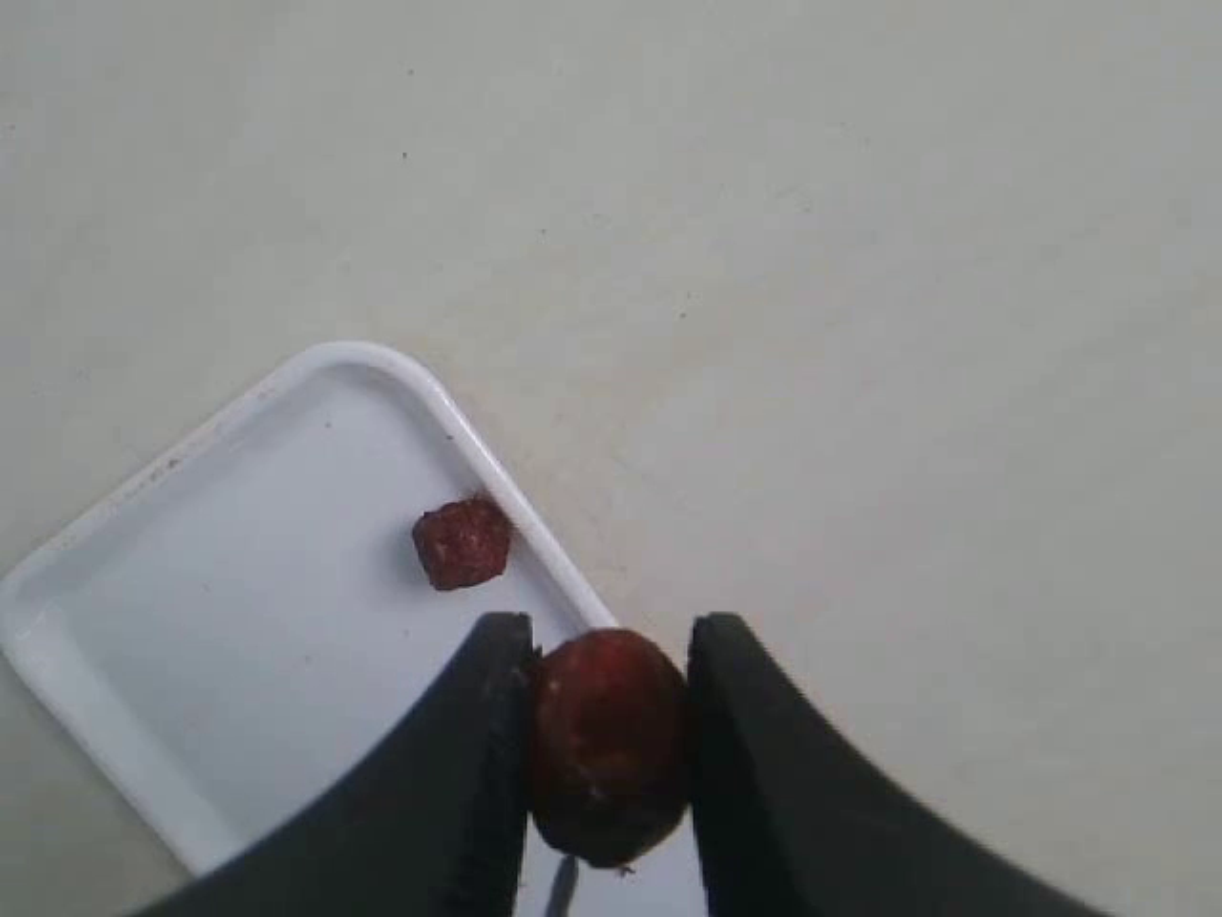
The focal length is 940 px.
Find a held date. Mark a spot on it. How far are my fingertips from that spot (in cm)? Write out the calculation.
Where the fingertips would meet: at (603, 672), depth ≈ 12.0 cm
Held date: at (606, 740), depth ≈ 10.4 cm
Ahead = object depth - fingertip depth = 10.4 - 12.0 = -1.6 cm
Right of the fingertips ≈ 0.0 cm
Down from the fingertips ≈ 0.3 cm
Total distance = √(ahead² + right² + down²) = √((-1.6)² + 0.0² + 0.3²) = 1.6 cm
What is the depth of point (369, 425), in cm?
27.6
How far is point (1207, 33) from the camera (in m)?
0.207
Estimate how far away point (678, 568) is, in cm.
27.3
